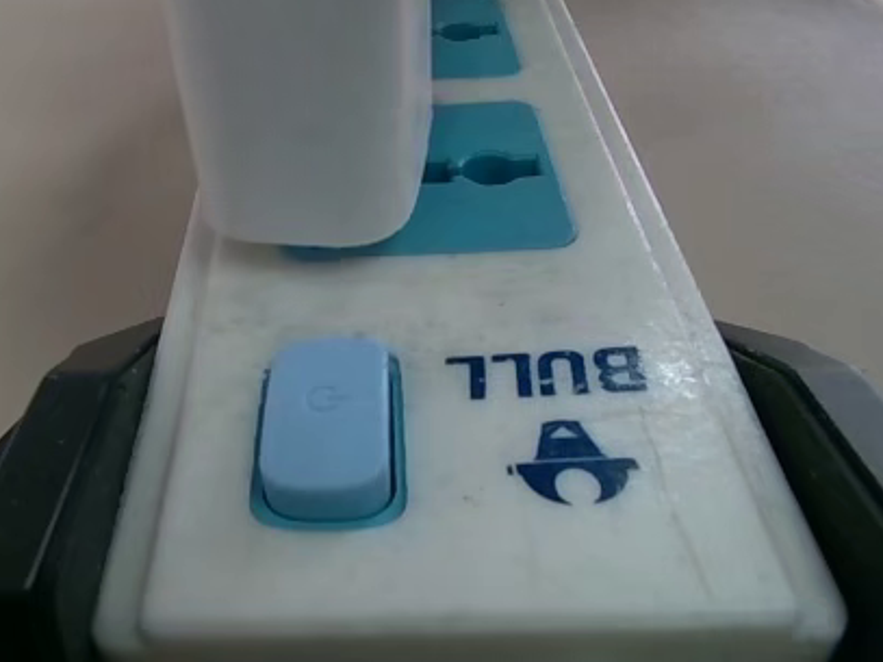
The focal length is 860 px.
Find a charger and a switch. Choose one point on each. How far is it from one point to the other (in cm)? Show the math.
Charger: pixel (274, 1), depth ≈ 7.2 cm
Switch: pixel (328, 433), depth ≈ 7.1 cm
Difference in the image plane ≈ 3.6 cm
Depth difference = 7.2 - 7.1 = 0.1 cm
Distance = √(difference in the image plane² + depth difference²) = √(3.6² + 0.1²) = 3.6 cm
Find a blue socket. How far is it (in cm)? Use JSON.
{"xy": [484, 172], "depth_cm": 10.9}
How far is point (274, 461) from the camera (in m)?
0.069
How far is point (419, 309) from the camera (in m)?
0.086
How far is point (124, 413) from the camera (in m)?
0.077
